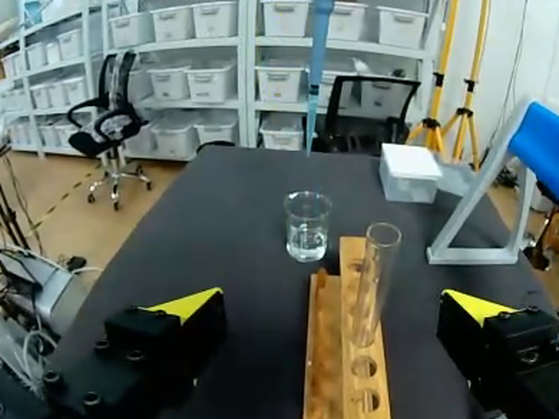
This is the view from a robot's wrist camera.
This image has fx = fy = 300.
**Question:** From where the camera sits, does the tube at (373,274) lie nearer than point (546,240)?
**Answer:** Yes.

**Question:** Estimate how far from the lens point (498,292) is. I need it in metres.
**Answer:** About 0.346 m.

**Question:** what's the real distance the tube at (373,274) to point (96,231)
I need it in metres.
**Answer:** About 1.944 m.

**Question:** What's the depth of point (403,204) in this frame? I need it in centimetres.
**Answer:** About 54.0 cm.

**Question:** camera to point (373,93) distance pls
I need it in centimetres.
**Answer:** About 129.6 cm.

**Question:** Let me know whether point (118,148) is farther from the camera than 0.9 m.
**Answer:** Yes.

